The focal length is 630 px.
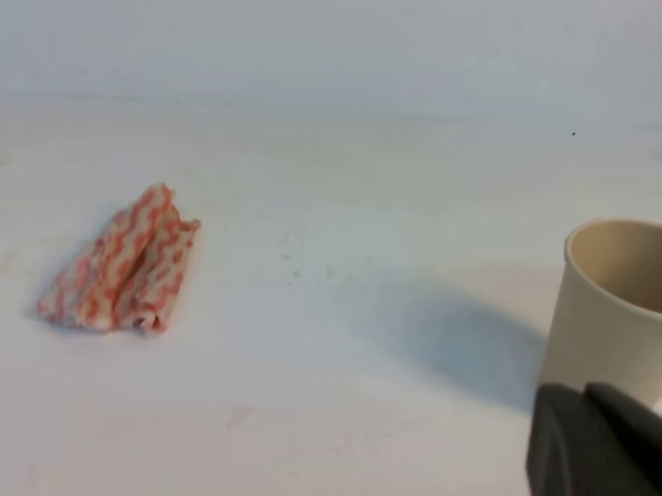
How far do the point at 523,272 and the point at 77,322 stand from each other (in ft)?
0.908

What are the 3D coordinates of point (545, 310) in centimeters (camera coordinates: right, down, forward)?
(13.8, 2.7, 38.8)

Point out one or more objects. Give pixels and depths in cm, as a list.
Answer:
- rag (122, 261): 36.9 cm

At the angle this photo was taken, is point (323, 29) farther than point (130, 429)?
Yes

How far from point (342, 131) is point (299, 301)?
22.6 cm

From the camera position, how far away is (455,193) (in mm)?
484

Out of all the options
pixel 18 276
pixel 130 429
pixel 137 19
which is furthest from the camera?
pixel 137 19

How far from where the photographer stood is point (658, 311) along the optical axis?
30.8 centimetres

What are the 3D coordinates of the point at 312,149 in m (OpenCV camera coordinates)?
(-0.006, -0.097, 0.522)

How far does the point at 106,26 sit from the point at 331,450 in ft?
1.361

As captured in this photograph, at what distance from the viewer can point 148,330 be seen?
1.133 feet

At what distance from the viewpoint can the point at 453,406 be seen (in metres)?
0.324

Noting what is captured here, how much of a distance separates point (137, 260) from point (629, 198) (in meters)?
0.377

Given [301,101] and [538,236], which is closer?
[538,236]

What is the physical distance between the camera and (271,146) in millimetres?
522

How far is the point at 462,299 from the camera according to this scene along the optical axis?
0.389m

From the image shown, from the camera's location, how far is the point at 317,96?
0.574 meters

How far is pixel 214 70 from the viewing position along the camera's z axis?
557 millimetres
